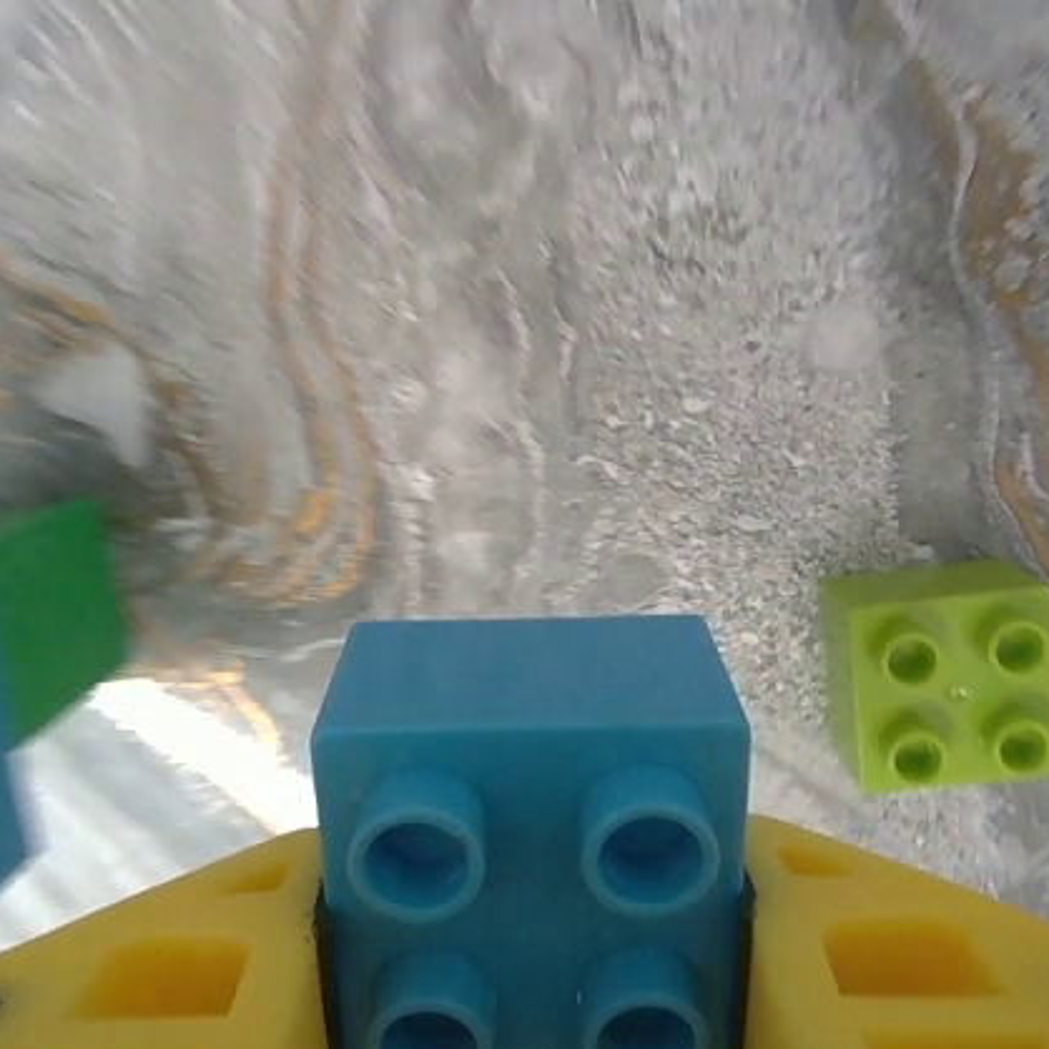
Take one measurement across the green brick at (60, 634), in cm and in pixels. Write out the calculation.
Real span ≈ 3.3 cm
Edge pixels: (37, 509), (74, 707)
Span in pixels = sqrt((74 - 37)^2 + (707 - 509)^2) = 201 px
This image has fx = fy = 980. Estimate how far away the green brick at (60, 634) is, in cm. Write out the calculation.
Distance from the camera = focal length * real span / span in pixels = 980 * 3.3 / 201 = 16.1 cm
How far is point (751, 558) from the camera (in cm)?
17.0
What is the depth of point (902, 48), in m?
0.15
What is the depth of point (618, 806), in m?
0.07
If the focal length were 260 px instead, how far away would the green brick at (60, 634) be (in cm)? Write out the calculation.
Distance from the camera = focal length * real span / span in pixels = 260 * 3.3 / 201 = 4.3 cm
